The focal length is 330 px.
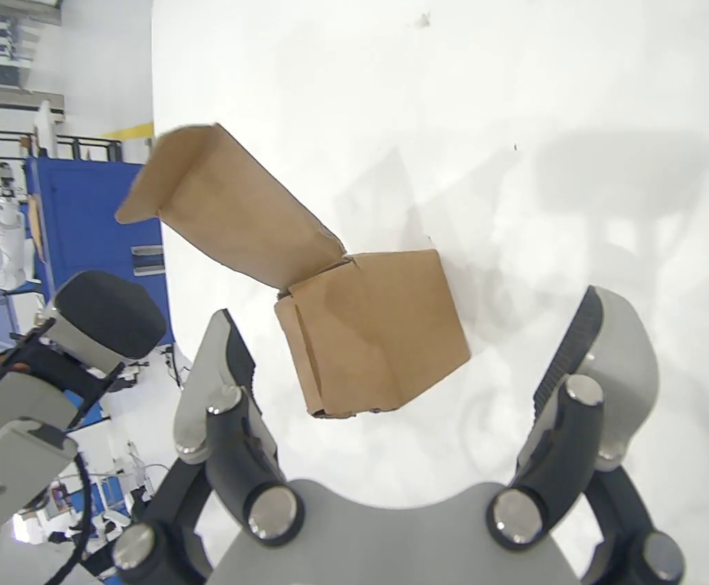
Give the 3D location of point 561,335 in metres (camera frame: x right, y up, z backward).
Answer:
(0.116, -0.024, -0.173)

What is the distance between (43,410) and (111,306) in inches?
2.49

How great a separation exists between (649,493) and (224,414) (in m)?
0.21

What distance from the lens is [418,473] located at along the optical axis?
0.26 meters

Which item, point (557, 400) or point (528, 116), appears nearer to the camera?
point (557, 400)

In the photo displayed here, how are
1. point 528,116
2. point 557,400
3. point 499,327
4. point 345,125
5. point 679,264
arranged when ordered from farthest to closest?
point 345,125 → point 499,327 → point 528,116 → point 679,264 → point 557,400

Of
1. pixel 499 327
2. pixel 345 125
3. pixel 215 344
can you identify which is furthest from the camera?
pixel 345 125

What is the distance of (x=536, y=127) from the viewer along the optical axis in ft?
0.55

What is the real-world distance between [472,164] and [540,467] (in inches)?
7.00

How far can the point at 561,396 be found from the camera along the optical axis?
0.240 feet

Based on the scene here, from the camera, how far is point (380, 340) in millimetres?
164

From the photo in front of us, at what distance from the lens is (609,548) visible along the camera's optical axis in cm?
6.5

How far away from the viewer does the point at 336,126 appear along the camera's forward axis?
27.0 centimetres

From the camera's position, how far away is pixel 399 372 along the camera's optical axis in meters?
0.16

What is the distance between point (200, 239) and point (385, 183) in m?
0.13

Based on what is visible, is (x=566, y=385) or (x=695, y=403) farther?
(x=695, y=403)

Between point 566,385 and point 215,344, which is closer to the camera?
point 566,385

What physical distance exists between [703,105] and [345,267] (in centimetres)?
17.3

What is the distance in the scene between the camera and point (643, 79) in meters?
0.13

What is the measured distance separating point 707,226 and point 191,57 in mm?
559

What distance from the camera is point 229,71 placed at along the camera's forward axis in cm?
37.6

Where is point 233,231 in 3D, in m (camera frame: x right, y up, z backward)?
(-0.059, 0.030, -0.170)

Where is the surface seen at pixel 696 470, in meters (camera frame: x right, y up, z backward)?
(0.165, -0.087, -0.136)
